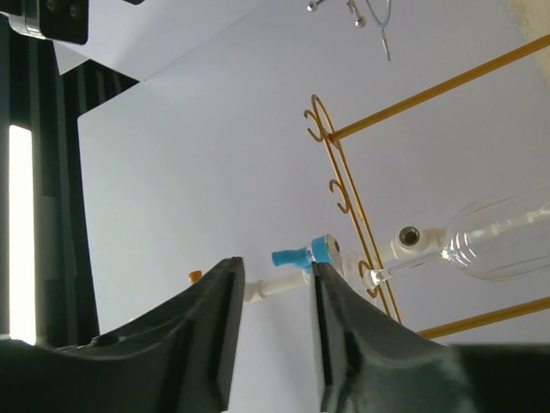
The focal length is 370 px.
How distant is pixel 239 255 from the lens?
903 millimetres

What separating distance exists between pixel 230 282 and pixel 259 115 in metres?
0.842

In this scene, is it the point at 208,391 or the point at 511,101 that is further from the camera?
the point at 511,101

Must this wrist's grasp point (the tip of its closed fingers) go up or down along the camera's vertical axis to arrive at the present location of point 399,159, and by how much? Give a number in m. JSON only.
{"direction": "up", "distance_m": 0.123}

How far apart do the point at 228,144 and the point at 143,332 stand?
907 mm

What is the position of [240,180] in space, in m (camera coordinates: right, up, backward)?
(-0.085, 0.065, -0.930)

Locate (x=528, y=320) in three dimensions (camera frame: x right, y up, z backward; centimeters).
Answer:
(44.2, -19.9, -61.2)

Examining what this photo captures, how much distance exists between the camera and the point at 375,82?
799 mm

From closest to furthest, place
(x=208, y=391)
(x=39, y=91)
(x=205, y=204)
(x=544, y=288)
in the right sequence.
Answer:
(x=208, y=391) < (x=544, y=288) < (x=205, y=204) < (x=39, y=91)

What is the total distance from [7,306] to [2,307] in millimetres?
21

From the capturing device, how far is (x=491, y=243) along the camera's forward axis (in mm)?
268

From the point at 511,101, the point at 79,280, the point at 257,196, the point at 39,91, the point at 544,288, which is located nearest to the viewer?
the point at 544,288

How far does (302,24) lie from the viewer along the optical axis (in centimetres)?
90.7

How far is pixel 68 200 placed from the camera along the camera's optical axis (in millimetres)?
2442

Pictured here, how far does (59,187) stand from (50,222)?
9.48 inches

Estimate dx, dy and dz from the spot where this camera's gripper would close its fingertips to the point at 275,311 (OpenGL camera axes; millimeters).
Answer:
(1, -210, -679)

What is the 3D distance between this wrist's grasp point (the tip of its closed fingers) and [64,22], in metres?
0.237

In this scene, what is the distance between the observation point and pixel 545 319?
0.600m

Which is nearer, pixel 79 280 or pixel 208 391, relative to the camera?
pixel 208 391

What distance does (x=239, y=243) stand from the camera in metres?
0.908

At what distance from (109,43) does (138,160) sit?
316 mm

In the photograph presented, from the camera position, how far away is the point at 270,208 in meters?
0.881

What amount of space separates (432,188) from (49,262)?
7.516 ft

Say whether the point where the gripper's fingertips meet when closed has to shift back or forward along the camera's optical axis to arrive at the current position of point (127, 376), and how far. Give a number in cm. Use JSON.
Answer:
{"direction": "back", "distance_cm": 9.7}

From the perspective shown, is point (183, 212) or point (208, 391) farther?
point (183, 212)

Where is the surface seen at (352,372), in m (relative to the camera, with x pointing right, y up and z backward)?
(0.014, -0.029, -0.064)

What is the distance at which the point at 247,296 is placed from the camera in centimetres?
60.9
